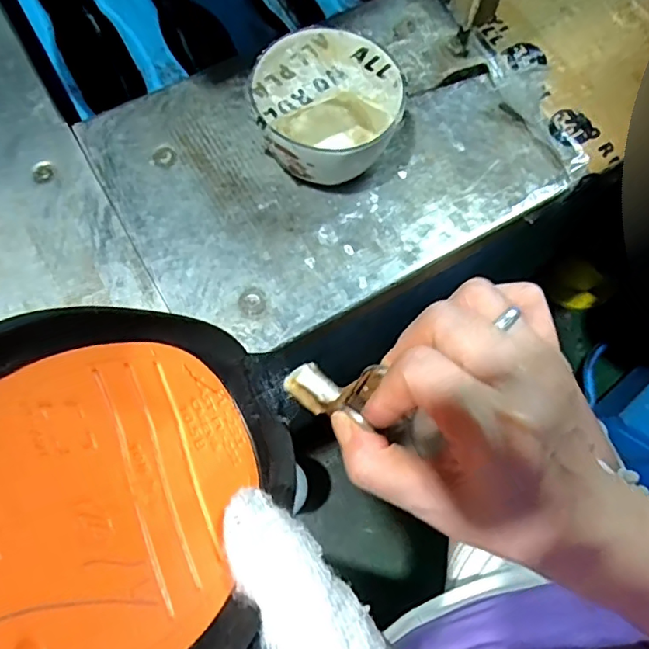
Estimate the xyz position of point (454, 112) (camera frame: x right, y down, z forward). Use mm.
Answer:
(109, -178, 460)

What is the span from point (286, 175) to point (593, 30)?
31.1cm

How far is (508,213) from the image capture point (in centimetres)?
42.5

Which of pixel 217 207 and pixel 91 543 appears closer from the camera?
pixel 91 543

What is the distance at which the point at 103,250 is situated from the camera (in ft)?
1.323

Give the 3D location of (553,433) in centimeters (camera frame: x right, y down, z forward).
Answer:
(8.1, 3.8, 19.4)

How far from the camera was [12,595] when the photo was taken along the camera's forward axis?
0.113 m

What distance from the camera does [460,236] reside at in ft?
1.376

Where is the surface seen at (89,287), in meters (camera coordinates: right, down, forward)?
(-0.167, -0.026, 0.392)

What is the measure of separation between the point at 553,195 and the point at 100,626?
415 mm

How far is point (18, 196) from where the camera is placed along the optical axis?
416mm

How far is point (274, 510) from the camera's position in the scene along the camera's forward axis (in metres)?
0.187

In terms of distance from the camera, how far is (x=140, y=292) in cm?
39.1

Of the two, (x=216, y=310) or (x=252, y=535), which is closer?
(x=252, y=535)

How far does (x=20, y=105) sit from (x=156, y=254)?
178 millimetres

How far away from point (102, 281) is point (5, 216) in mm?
95

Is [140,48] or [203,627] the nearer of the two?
[203,627]

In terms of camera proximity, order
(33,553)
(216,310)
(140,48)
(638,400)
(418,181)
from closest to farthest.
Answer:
(33,553) → (216,310) → (418,181) → (140,48) → (638,400)

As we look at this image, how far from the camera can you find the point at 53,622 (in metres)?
0.117

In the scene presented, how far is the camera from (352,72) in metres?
0.393

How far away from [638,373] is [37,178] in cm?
97.8

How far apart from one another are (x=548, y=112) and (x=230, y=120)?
261 millimetres

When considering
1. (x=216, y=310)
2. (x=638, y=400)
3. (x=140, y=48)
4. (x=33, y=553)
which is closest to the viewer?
(x=33, y=553)
